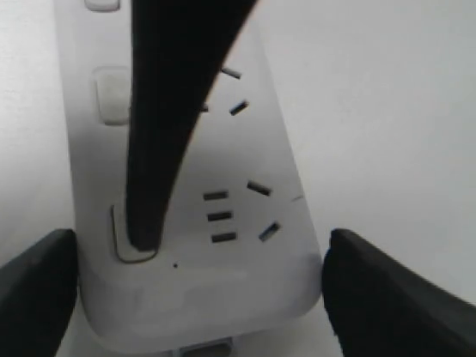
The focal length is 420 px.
Right now, the power strip located at [210, 279] is 0.7 centimetres from the gripper tips.
To center the end switch located at [119, 249] on the tool axis, the gripper moves 2.3 centimetres to the left and 1.2 centimetres up.
